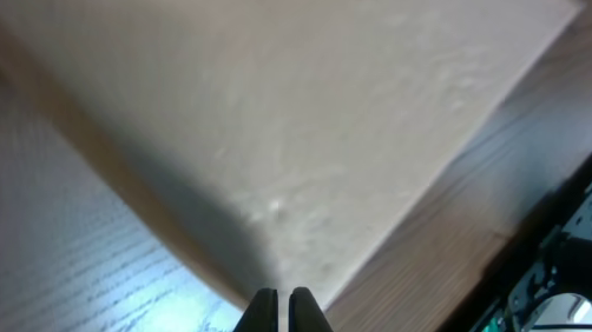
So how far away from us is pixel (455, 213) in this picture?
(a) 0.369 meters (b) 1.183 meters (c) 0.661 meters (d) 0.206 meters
a
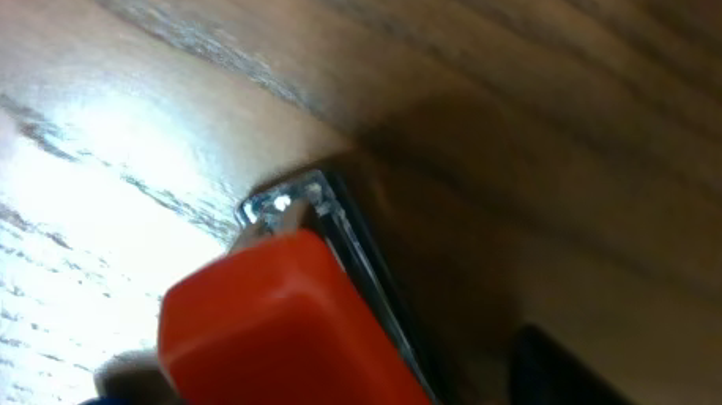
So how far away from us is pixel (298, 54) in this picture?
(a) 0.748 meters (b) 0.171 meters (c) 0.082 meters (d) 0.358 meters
c
